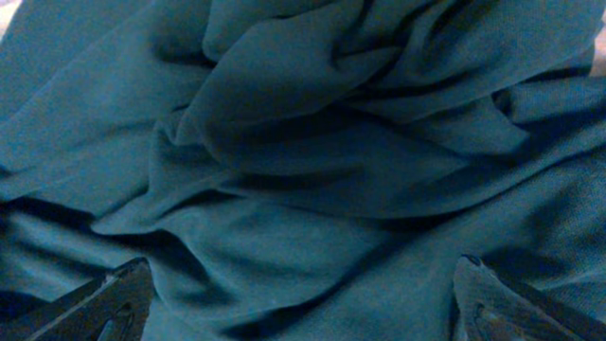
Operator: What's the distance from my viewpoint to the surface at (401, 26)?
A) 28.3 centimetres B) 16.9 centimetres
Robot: B
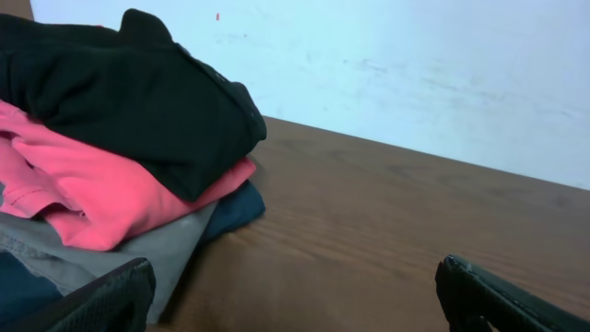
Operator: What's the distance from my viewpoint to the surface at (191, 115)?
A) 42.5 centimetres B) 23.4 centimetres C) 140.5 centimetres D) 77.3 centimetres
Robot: B
